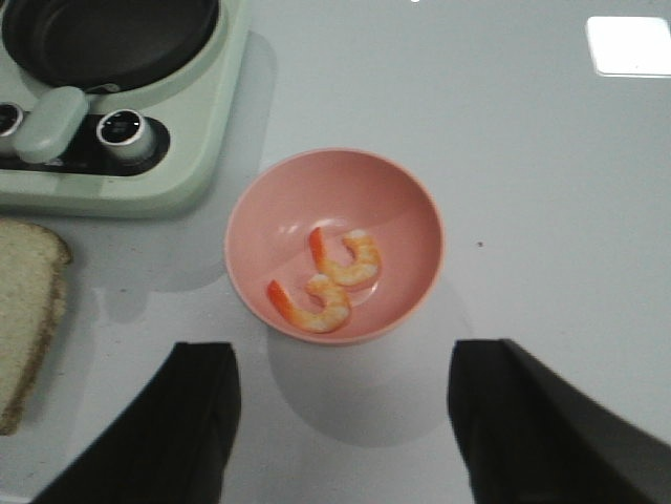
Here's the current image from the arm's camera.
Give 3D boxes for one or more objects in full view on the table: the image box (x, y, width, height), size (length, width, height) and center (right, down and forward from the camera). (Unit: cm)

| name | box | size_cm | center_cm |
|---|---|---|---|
| pink bowl | [224, 148, 221, 196] | [13.0, 11.8, 5.7] | [0.1, -0.2, 34.0] |

